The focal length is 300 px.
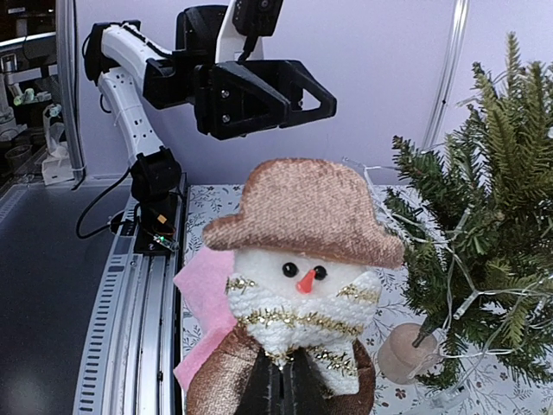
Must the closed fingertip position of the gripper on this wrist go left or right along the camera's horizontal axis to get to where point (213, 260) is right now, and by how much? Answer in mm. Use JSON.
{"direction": "left", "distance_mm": 29}

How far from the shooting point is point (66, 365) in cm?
28.4

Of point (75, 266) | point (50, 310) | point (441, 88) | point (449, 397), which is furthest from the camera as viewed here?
point (441, 88)

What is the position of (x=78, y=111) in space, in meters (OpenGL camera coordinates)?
(-0.498, 0.237, -0.594)

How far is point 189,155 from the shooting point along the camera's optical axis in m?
0.737

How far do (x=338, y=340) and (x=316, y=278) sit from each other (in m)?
0.021

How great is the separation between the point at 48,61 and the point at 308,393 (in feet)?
2.937

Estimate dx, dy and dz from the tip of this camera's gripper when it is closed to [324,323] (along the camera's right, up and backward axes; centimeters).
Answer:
(1.2, 1.8, 1.1)

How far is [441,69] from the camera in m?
0.729

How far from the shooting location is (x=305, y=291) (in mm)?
86

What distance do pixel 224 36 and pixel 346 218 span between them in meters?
0.226

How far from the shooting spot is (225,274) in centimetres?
11.8

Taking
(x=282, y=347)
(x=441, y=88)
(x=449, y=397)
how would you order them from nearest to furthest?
(x=282, y=347) → (x=449, y=397) → (x=441, y=88)

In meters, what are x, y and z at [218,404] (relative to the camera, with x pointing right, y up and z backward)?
(-0.019, -0.062, -0.077)

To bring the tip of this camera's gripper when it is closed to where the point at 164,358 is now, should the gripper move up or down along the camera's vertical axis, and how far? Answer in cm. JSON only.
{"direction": "down", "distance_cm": 14.7}

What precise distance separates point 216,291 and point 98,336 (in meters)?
0.350

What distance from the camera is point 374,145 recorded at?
0.830 meters

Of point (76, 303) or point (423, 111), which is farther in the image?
point (423, 111)

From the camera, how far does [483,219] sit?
6.40 inches

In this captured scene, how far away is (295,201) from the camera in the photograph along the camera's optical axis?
89 millimetres

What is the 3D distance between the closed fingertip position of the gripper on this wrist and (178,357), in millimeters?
326

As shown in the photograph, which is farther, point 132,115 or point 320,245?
point 132,115

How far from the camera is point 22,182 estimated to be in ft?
2.062

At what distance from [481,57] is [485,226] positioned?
0.746 m

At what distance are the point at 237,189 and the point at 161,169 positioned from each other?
0.857 ft

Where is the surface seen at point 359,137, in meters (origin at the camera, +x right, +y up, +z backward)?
(0.231, 0.197, -0.805)
